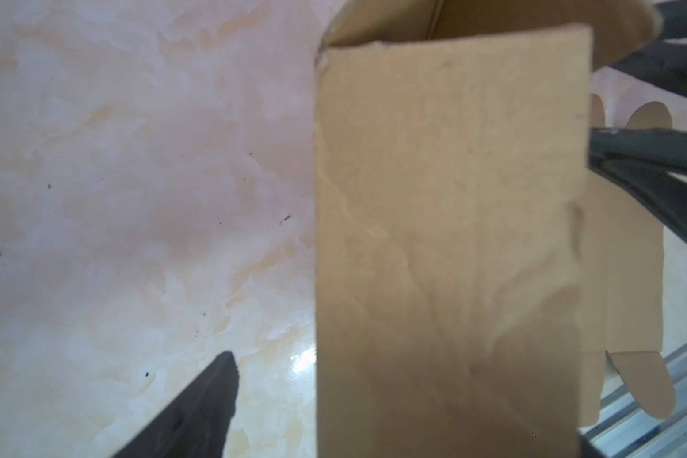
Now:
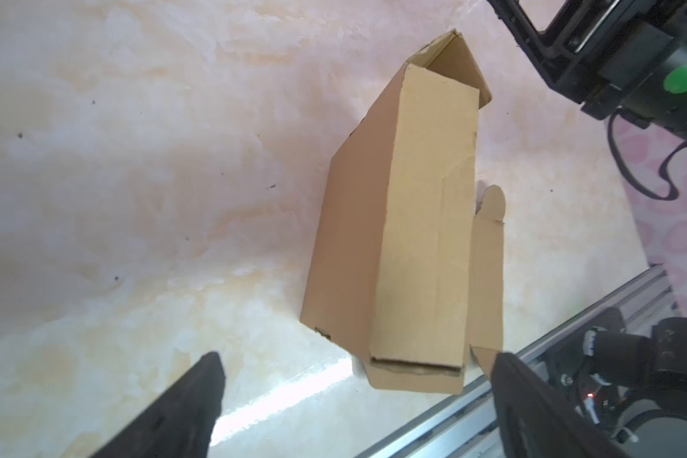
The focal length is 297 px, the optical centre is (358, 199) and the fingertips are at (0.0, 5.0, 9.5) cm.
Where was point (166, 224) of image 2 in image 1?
[176, 304]
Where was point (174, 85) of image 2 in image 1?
[127, 125]
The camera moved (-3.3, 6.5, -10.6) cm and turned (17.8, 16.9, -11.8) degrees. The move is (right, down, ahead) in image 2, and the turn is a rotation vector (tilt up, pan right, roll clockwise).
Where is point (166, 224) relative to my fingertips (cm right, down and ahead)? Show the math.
Same point in image 1: (176, 304)
Lens distortion: small
Corrected for the turn = (176, 304) rotated by (-17.8, -16.9, 11.8) degrees = (-81, 408)
Shift in x = -81 - 166 = -247 px
Pixels from centre = -81 - 358 = -439 px
Depth = (focal length * move right - pixels from centre * move ahead) / shift = (297 * (-3.3) - (-439) * (-10.6)) / (-247) = (-980.1 - 4653.4) / (-247) = -5633.5 / (-247) = 22.8 cm
Right of the camera = (x - centre x) * depth / focal length = (166 - 358) * 22.8 / 297 = -14.7 cm
Down from the camera = (y - centre y) * depth / focal length = (224 - 199) * 22.8 / 297 = 1.9 cm
From the fingertips = (right, down, depth) - fingertips = (-14.7, 1.9, 22.8) - (0.0, 5.0, 9.5) = (-14.7, -3.1, 13.3) cm
Between the fingers? no
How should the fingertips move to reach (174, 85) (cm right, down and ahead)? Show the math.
Same point in image 1: (127, 125)
Lens distortion: small
Corrected for the turn = (127, 125) rotated by (-17.8, -16.9, 11.8) degrees = (-17, 142)
Shift in x = -17 - 174 = -191 px
Pixels from centre = -17 - 358 = -375 px
Depth = (focal length * move right - pixels from centre * move ahead) / shift = (297 * (-3.3) - (-375) * (-10.6)) / (-191) = (-980.1 - 3975) / (-191) = -4955.1 / (-191) = 25.9 cm
Right of the camera ~ -15.9 cm
Down from the camera ~ -9.3 cm
From the fingertips = (right, down, depth) - fingertips = (-15.9, -9.3, 25.9) - (0.0, 5.0, 9.5) = (-15.9, -14.3, 16.4) cm
Between the fingers? no
